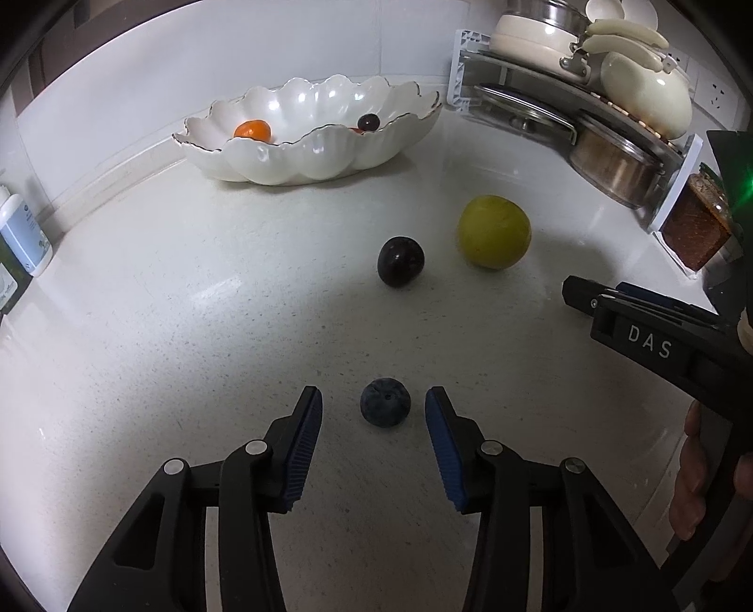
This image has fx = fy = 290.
Imagine a barrier running down the left edge of the frame. Which would be nearer to it sideways, the small orange seen at (253, 130) or the green apple seen at (494, 232)?
(A) the small orange
(B) the green apple
(A)

First claim: the green apple seen at (494, 232) is nearer the camera than the dark grape seen at (368, 121). Second claim: the dark grape seen at (368, 121) is nearer the camera than the green apple seen at (494, 232). Which is false, the first claim or the second claim?
(A) the second claim
(B) the first claim
(A)

A hand reaching in from which edge of the photo is less likely to knock the green apple seen at (494, 232), right or left?
(A) left
(B) right
(A)

If a bug swapped left and right in a detector, which object would it wrongly call the left one, the small orange seen at (253, 130) or the dark grape seen at (368, 121)?
(A) the small orange
(B) the dark grape
(B)

